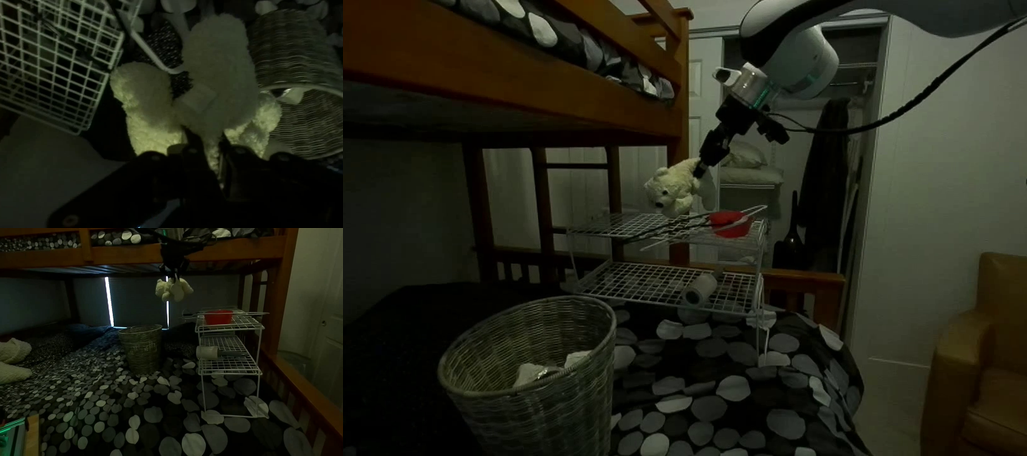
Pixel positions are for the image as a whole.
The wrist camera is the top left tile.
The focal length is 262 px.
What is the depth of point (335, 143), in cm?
58.2
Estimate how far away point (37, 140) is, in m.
1.290
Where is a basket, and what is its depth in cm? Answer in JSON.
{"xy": [292, 51], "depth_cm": 51.5}
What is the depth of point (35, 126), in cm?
133.4
